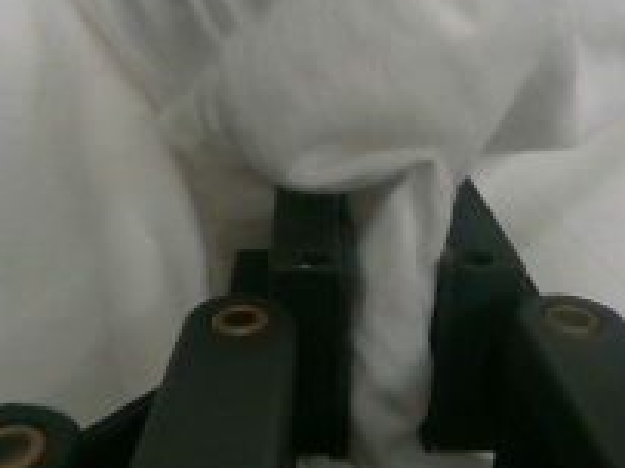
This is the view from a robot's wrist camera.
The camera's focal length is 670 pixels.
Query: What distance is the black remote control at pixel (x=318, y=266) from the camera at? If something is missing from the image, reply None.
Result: None
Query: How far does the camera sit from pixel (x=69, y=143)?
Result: Around 4.0 inches.
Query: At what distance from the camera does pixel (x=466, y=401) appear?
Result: It's 3.2 inches away.
